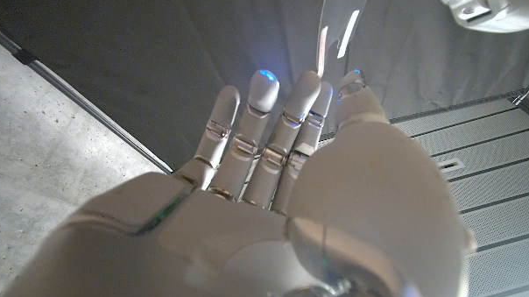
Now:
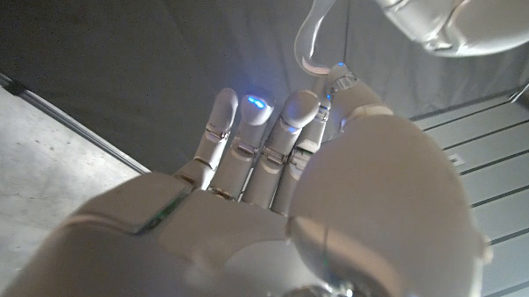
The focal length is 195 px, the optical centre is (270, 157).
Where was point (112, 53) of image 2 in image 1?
[120, 27]
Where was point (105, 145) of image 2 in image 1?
[110, 123]
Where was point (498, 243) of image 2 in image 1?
[497, 247]
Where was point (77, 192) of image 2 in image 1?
[79, 165]
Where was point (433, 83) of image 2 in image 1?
[435, 80]
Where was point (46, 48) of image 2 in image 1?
[56, 18]
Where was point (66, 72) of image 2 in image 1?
[74, 44]
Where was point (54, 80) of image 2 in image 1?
[62, 51]
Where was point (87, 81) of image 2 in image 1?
[94, 55]
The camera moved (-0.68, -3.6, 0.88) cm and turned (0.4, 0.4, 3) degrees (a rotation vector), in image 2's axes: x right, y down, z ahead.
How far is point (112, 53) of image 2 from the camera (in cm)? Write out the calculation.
Match in image 1: (120, 27)
Lens distortion: small, but non-square pixels can throw off triangulation
Depth by eye ≈ 42.1 cm
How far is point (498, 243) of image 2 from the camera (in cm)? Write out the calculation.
Match in image 1: (497, 247)
Lens distortion: small, but non-square pixels can throw off triangulation
Depth by eye ≈ 111.2 cm
